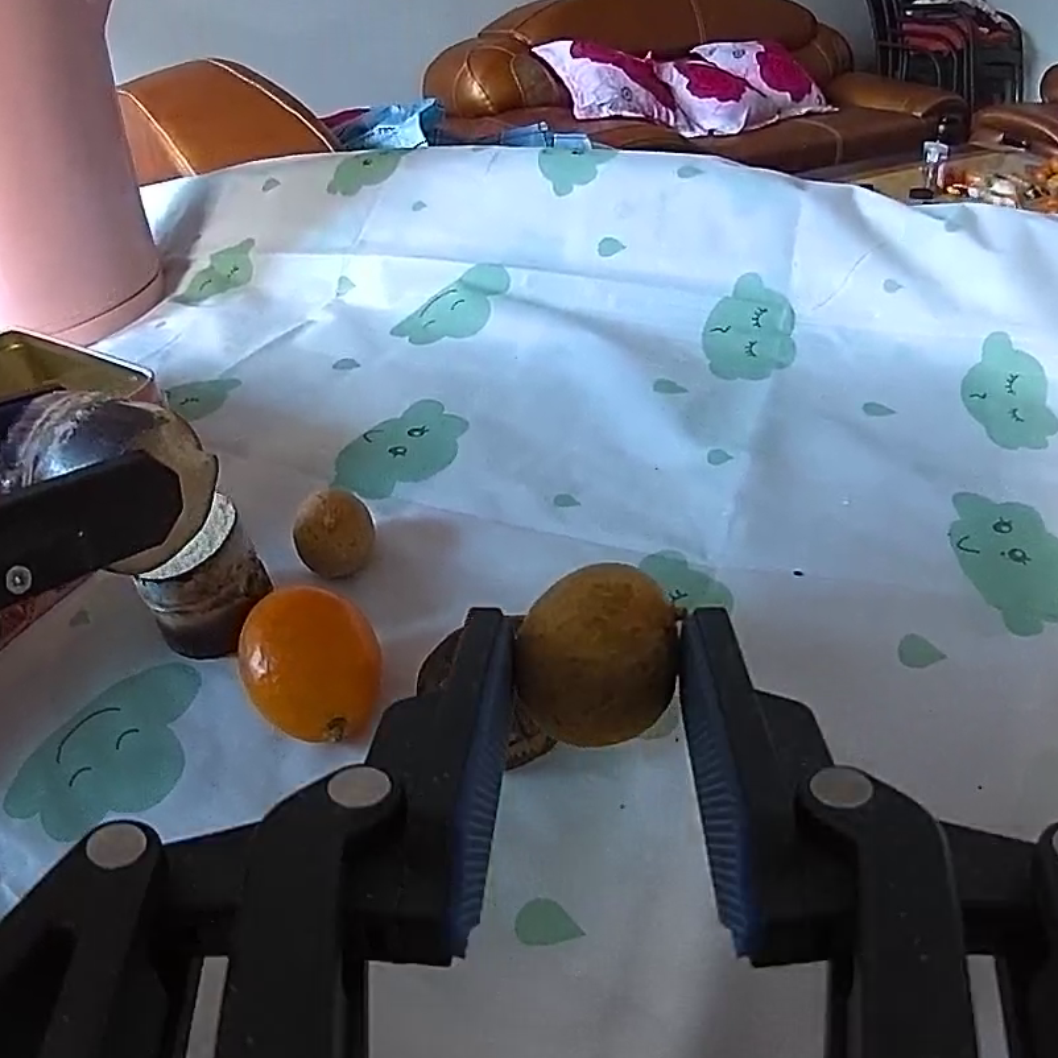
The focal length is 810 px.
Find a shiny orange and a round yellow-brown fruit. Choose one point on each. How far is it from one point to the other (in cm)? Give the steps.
Shiny orange: at (305, 648), depth: about 17.8 cm
Round yellow-brown fruit: at (598, 636), depth: about 11.5 cm
Offset in the image plane: about 7.2 cm
Depth offset = 17.8 - 11.5 = 6.3 cm
Total distance = sqrt(offset in the image plane^2 + depth offset^2) = sqrt(7.2^2 + 6.3^2) = 9.6 cm
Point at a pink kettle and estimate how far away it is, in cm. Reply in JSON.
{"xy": [41, 243], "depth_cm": 37.4}
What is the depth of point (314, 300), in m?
0.429
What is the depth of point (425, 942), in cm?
6.4
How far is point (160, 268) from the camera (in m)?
0.464
